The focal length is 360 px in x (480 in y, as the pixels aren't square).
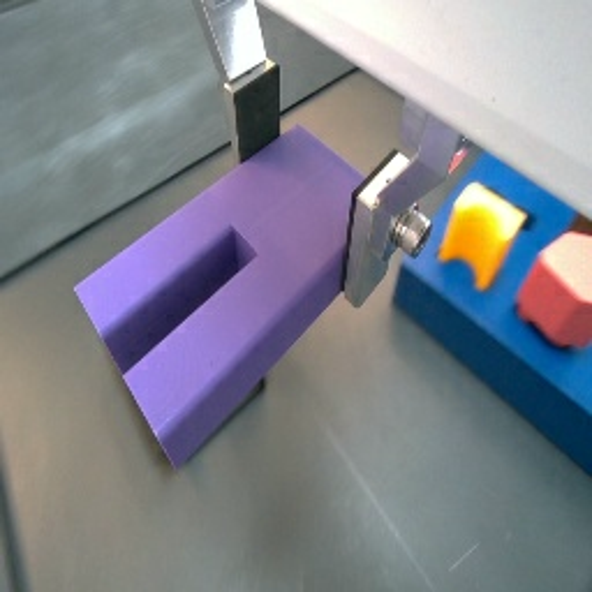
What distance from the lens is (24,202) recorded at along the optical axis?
421 mm

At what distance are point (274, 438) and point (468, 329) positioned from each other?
0.188 metres

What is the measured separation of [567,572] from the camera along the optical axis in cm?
26.6

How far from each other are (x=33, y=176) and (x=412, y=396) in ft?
1.519

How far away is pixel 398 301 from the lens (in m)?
0.375

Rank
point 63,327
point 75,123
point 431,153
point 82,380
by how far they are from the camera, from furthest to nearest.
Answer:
point 75,123 > point 63,327 > point 82,380 > point 431,153

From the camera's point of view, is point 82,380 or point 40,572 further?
point 82,380

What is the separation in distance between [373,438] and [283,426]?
80 mm

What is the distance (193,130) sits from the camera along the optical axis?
493mm

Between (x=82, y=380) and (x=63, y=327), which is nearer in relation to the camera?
(x=82, y=380)

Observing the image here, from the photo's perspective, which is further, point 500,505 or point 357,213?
point 500,505

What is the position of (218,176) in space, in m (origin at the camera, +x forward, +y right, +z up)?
(0.488, -0.096, 0.121)

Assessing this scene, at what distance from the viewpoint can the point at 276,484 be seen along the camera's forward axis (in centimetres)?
30.3

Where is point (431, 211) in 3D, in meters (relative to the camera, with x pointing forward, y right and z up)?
(0.443, 0.175, 0.078)

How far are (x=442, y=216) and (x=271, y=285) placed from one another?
31.0cm

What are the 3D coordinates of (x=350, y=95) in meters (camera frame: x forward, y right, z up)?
(0.565, 0.096, 0.236)

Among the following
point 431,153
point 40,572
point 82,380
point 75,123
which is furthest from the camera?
point 75,123

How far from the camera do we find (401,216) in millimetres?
106

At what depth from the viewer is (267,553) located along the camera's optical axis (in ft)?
0.914

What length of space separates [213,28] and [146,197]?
0.391m

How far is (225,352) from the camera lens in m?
0.100

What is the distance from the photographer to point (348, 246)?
11.9 centimetres

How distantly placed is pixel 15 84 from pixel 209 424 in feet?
1.581
